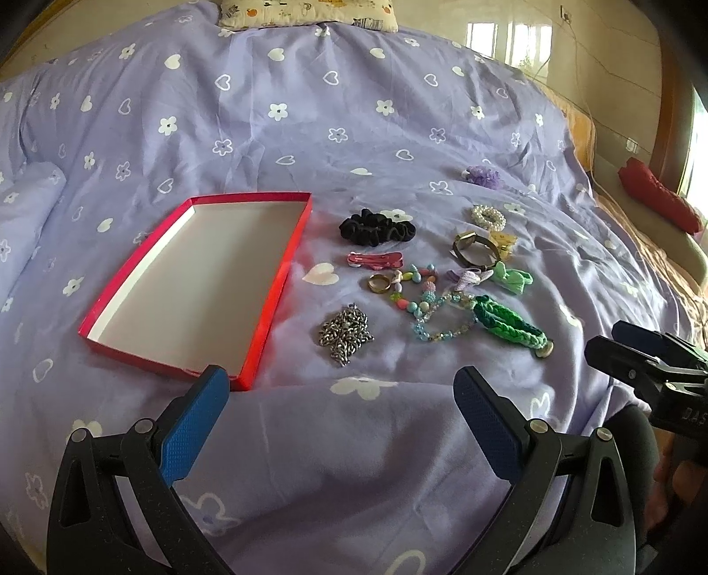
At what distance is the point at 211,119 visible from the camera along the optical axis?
1.421 feet

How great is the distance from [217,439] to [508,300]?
281 mm

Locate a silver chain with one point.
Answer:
(345, 335)

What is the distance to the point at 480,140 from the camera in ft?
1.805

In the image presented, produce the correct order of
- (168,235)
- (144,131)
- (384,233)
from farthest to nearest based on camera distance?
1. (144,131)
2. (168,235)
3. (384,233)

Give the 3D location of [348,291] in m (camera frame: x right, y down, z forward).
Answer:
(0.007, 0.000, 0.262)

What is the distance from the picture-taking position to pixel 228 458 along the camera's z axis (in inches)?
5.07

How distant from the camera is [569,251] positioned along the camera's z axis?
0.310 m

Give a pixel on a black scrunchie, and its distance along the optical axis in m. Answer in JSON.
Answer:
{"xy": [376, 227], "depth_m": 0.321}

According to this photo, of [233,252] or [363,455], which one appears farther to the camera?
[233,252]

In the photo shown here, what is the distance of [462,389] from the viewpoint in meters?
0.098

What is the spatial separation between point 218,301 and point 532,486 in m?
0.276

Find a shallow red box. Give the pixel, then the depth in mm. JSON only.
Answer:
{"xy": [265, 305], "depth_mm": 217}

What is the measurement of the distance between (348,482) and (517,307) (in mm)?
229

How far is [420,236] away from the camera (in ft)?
1.077

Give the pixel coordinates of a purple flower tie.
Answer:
(485,175)

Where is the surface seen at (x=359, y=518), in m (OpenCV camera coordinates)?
(0.009, 0.116, 0.104)

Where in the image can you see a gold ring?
(379, 283)

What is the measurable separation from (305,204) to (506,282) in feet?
0.928

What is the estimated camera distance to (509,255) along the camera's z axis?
0.309 metres

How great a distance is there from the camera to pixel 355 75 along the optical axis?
482 mm

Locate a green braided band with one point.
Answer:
[509, 324]
